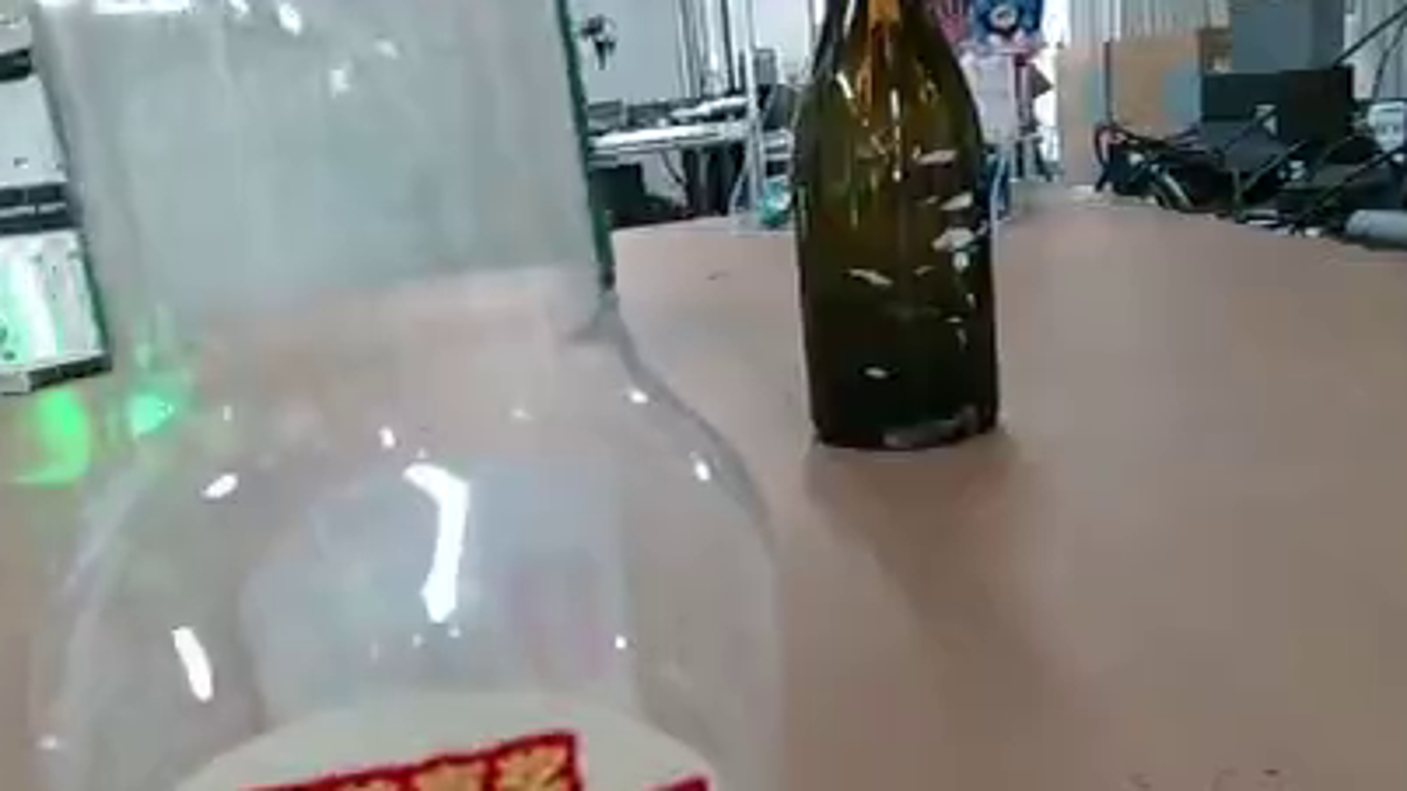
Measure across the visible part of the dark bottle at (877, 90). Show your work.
Actual size ≈ 6.7 cm
Opposite edges: (805, 95), (965, 86)
Size in the image = sqrt((965 - 805)^2 + (95 - 86)^2) = 160 px
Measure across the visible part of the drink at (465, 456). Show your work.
Actual size ≈ 5.0 cm
Opposite edges: (92, 481), (717, 440)
Size in the image = sqrt((717 - 92)^2 + (481 - 440)^2) = 626 px
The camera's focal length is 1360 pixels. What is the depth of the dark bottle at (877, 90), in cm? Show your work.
Depth = focal length * actual size / size in the image = 1360 * 6.7 / 160 = 57.0 cm
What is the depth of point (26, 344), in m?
1.034
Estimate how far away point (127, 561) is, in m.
0.099
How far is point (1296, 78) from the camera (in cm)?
142.1
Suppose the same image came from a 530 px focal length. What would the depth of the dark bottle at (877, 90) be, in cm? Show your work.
Depth = focal length * actual size / size in the image = 530 * 6.7 / 160 = 22.2 cm
